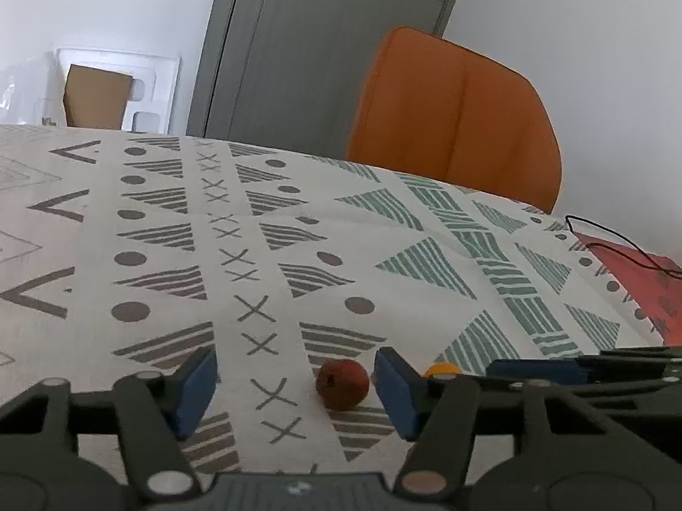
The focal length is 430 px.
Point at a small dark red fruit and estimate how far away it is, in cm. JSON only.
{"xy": [342, 383], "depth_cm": 18.9}
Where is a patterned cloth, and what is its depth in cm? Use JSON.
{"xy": [25, 255], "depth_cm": 21.1}
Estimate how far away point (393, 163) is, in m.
0.653
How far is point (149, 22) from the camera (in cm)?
129.1
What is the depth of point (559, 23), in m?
0.972
